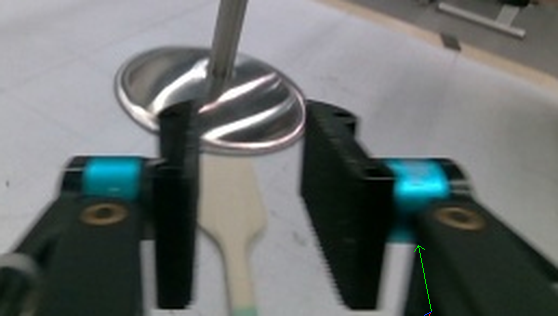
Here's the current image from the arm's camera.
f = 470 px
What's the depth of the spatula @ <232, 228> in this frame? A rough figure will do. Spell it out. Ten inches.
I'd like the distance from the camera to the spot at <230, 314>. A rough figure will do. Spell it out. Eight inches.
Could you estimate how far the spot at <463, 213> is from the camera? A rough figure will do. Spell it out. Three inches.
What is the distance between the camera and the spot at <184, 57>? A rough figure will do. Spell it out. Fifteen inches.
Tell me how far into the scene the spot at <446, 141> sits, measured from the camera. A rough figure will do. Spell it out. Fifteen inches.
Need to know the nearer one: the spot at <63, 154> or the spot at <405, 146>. The spot at <63, 154>.
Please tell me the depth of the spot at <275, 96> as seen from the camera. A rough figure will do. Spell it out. Fourteen inches.
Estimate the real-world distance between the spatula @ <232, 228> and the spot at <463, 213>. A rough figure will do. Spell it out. Seven inches.
